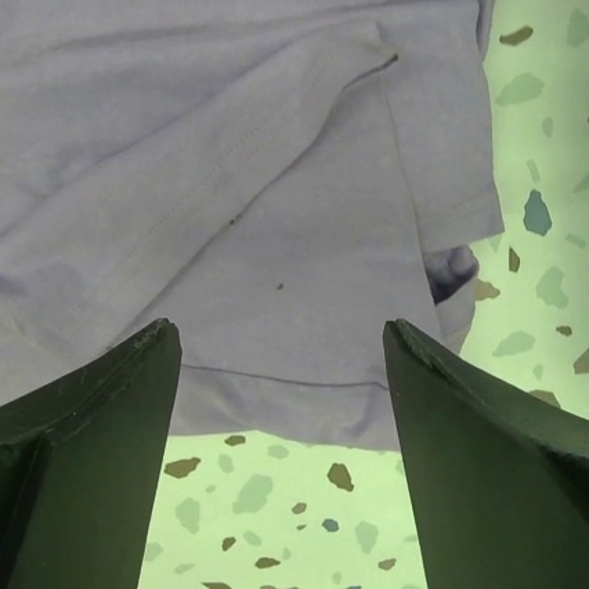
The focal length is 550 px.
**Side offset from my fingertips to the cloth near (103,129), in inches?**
left 2.9

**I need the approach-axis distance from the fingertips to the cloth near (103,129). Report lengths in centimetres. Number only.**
10.7

